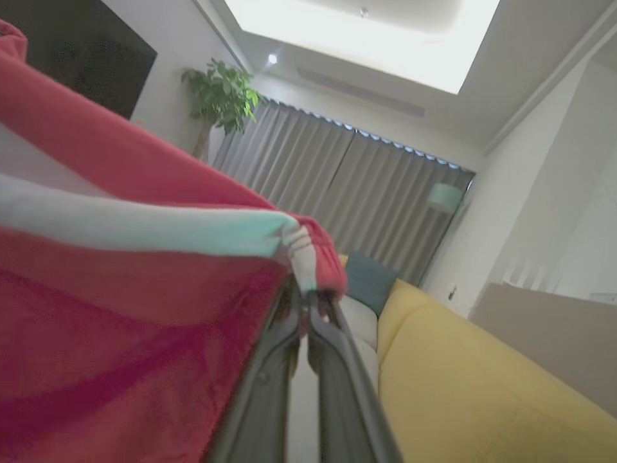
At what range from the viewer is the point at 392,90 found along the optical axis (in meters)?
3.51

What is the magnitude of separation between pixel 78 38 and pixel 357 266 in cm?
264.2

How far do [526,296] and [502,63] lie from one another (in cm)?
205.3

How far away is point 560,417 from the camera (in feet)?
1.39

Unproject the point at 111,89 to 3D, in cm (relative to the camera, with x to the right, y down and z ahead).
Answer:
(-152.3, -110.1, 246.7)

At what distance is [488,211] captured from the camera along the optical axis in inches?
92.61

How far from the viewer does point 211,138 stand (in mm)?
3829

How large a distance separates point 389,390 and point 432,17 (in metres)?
2.39

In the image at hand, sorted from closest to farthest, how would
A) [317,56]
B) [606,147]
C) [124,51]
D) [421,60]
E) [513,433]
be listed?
[513,433]
[606,147]
[124,51]
[421,60]
[317,56]

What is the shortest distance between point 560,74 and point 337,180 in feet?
7.51

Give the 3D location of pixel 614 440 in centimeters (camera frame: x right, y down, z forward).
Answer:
(42.9, 29.0, 40.5)

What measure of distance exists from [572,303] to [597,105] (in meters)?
1.37

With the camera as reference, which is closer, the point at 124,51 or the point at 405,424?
the point at 405,424

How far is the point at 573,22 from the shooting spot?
185.9 centimetres

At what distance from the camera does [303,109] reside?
13.394 ft

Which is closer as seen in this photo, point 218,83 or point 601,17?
point 601,17

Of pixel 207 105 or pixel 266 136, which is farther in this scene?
pixel 266 136

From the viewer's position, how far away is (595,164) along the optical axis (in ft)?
5.33

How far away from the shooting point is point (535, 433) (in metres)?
0.41

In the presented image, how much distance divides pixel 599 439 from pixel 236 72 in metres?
3.62

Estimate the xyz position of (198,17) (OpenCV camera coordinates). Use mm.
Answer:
(-1008, -1962, 2998)

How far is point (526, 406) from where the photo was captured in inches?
17.41

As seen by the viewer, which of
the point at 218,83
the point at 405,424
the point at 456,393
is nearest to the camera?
the point at 456,393
